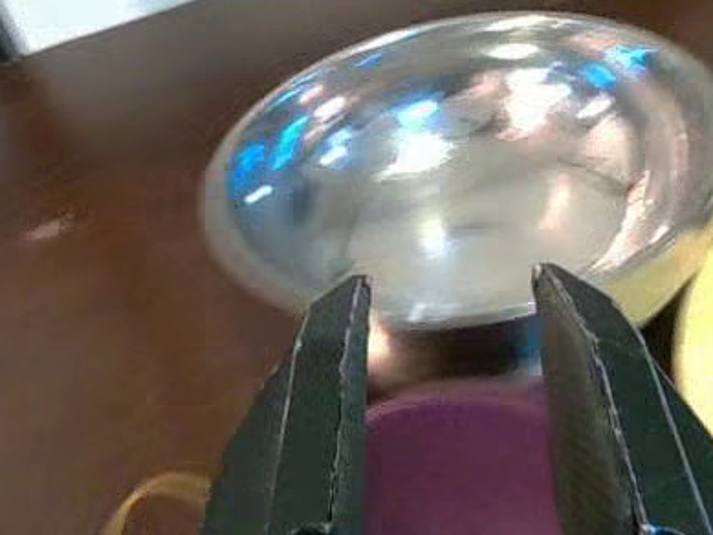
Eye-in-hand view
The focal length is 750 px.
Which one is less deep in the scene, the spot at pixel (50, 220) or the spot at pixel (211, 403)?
The spot at pixel (211, 403)
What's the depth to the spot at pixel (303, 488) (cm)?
Approx. 7.3 centimetres
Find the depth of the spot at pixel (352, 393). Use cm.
Approx. 8.7 centimetres
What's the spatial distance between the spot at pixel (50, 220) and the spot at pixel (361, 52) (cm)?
Approx. 20.9 centimetres
